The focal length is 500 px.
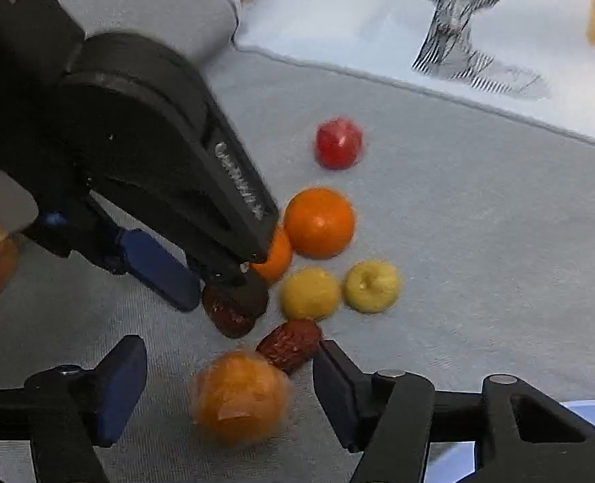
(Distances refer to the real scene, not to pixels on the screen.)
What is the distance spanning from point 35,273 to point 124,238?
0.11 meters

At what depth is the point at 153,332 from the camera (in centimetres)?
24.3

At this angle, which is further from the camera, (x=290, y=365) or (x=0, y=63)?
(x=290, y=365)

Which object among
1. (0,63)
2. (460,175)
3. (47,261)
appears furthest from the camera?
(460,175)

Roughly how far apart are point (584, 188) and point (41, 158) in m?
0.32

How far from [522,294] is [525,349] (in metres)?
0.03

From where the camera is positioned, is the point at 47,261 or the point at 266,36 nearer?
the point at 47,261

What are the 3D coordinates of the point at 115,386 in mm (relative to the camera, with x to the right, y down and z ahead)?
(-36, 30, 96)

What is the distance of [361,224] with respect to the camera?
0.29 meters

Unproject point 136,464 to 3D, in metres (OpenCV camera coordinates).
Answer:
(-0.067, 0.097, 0.196)

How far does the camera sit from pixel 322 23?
1.540 ft

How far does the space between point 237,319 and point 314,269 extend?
4.4 cm

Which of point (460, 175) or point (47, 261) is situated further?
point (460, 175)

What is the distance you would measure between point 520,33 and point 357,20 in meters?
0.16

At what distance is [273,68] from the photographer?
421 mm

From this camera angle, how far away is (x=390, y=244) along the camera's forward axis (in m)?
0.28

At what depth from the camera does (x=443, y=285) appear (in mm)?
260

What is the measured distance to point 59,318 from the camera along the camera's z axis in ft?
0.82

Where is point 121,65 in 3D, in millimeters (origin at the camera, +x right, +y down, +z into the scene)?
(-40, -41, 106)

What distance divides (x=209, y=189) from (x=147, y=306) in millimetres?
139

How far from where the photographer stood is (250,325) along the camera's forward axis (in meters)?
0.24

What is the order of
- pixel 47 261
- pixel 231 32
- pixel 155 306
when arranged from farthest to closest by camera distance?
pixel 231 32 → pixel 47 261 → pixel 155 306

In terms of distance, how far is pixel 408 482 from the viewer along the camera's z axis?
6.4 centimetres
